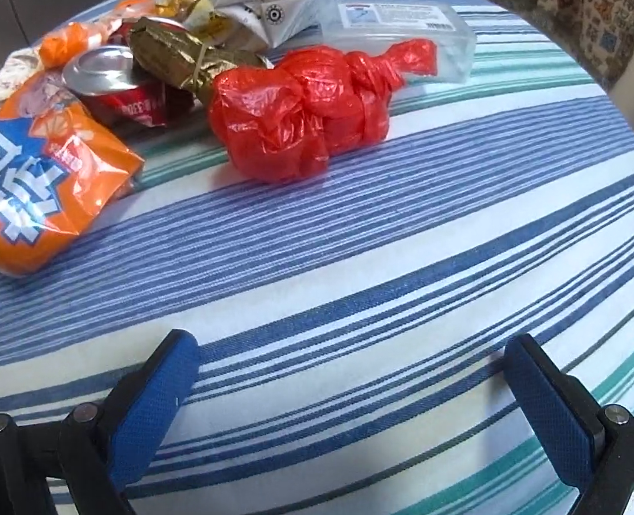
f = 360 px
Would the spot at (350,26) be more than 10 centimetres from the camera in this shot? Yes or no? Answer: Yes
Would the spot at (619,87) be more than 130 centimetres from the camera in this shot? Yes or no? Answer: No
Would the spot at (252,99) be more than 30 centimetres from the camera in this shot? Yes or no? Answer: No
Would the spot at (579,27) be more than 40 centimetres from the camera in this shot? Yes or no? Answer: Yes
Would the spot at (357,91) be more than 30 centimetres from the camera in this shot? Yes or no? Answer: No
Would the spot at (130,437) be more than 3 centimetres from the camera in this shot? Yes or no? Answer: Yes
